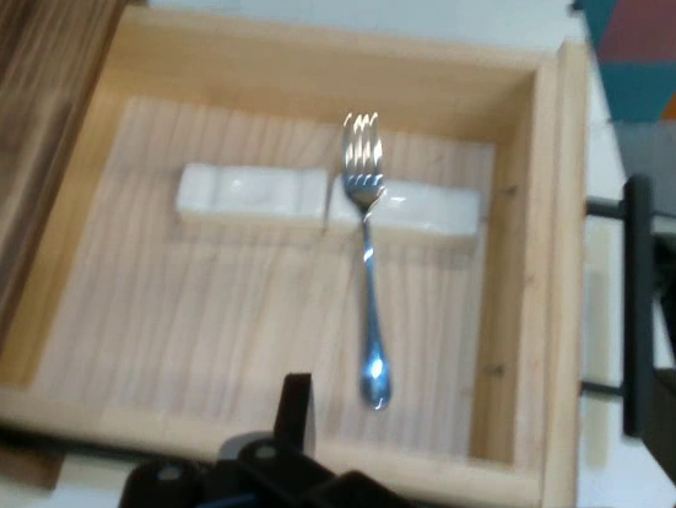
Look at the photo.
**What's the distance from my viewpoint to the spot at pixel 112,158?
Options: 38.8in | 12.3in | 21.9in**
21.9in

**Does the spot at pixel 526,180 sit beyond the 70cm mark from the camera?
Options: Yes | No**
No

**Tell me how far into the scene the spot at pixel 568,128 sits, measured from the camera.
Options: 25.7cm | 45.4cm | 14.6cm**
45.4cm

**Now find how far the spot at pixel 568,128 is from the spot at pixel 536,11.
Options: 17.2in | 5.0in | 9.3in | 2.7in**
9.3in

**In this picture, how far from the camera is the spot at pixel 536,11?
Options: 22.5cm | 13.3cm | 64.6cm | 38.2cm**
64.6cm

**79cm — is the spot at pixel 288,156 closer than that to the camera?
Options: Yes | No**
Yes

